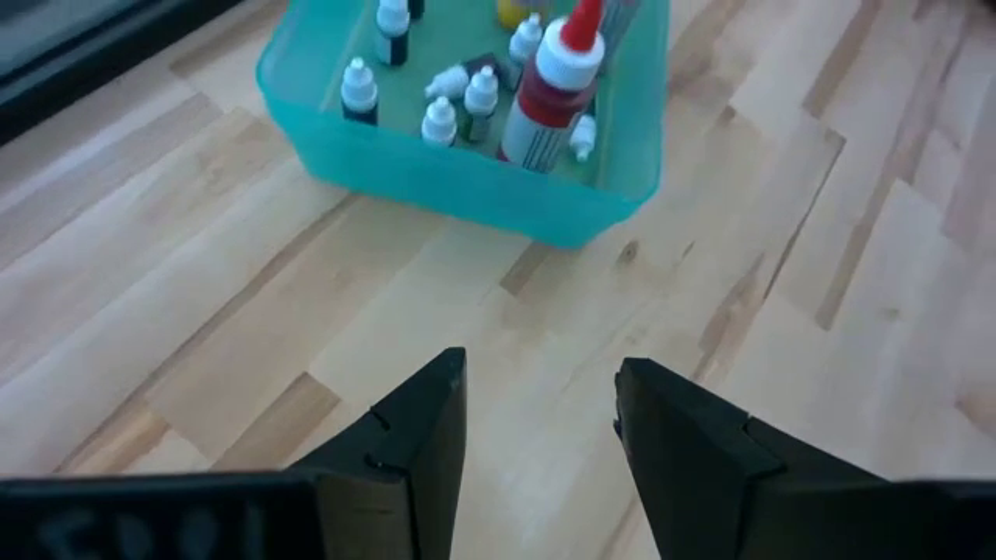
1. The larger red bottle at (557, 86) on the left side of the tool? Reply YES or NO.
NO.
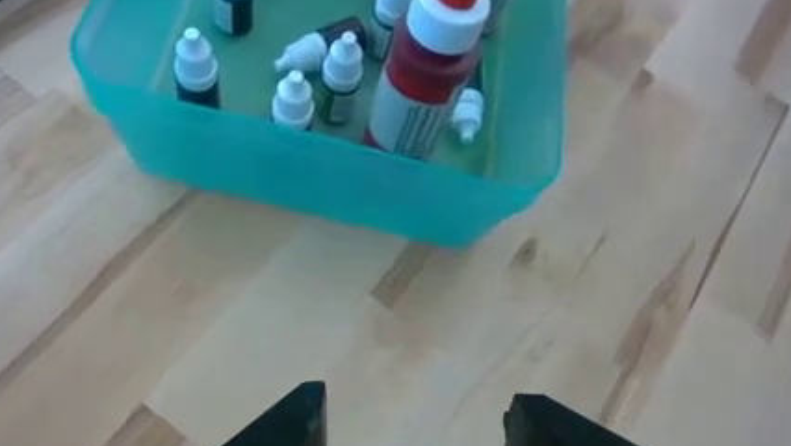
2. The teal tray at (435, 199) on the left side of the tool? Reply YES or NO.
NO.
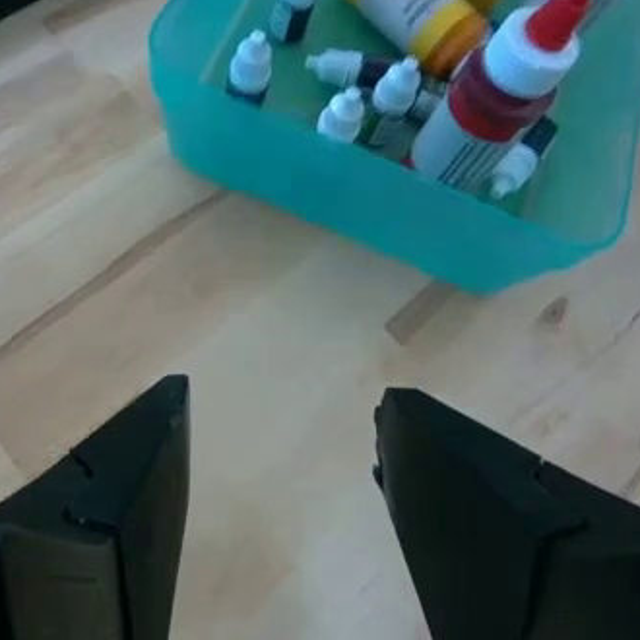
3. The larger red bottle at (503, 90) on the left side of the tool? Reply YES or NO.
NO.
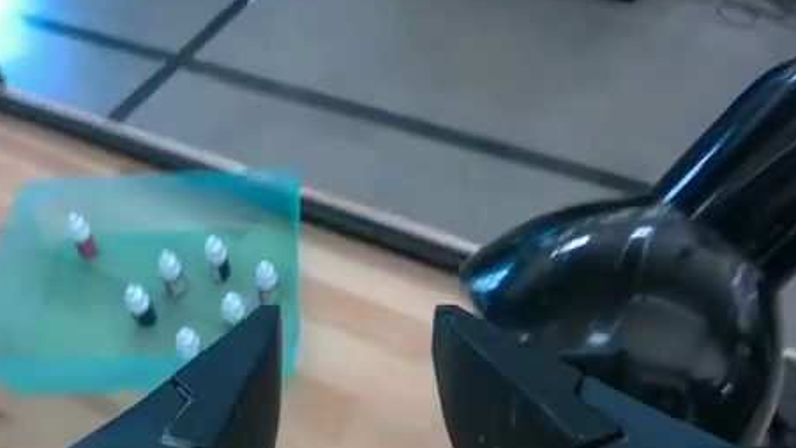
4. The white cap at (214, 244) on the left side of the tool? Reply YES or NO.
YES.
